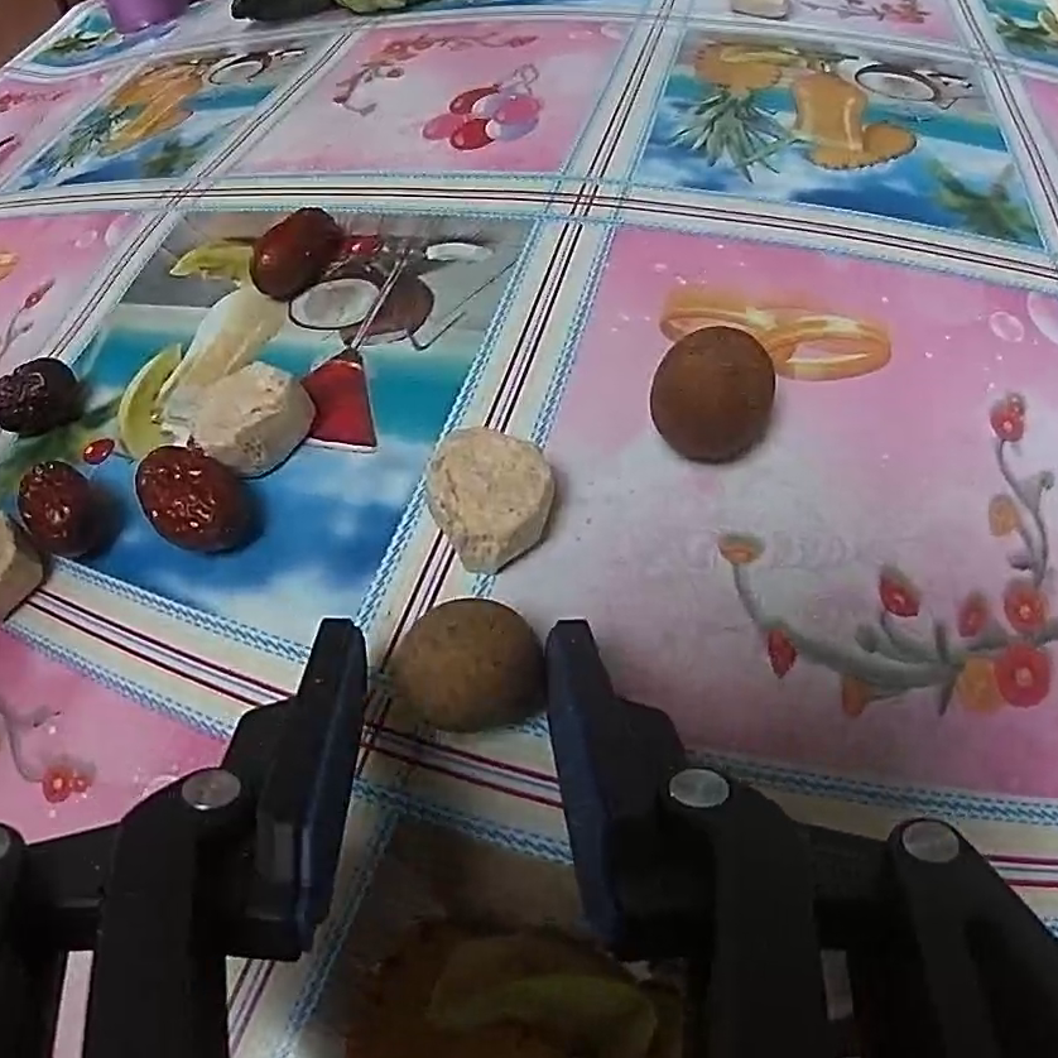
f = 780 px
narrower than 1 cm, the pale chunk at pixel (487, 482)? Answer yes or no. Answer: no
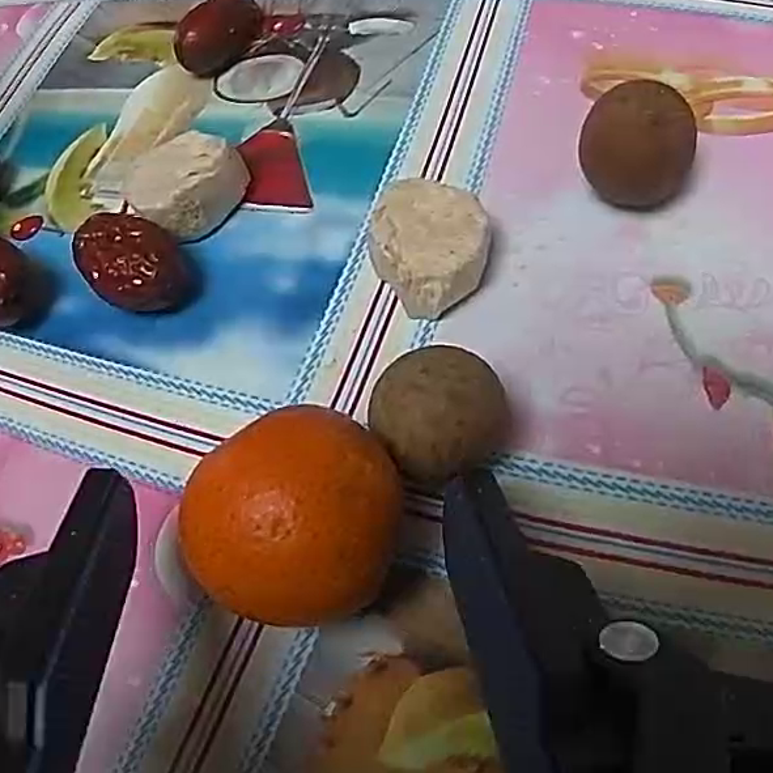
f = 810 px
narrower than 1.3 cm, the small orange at pixel (287, 525)? Answer yes or no. Answer: no
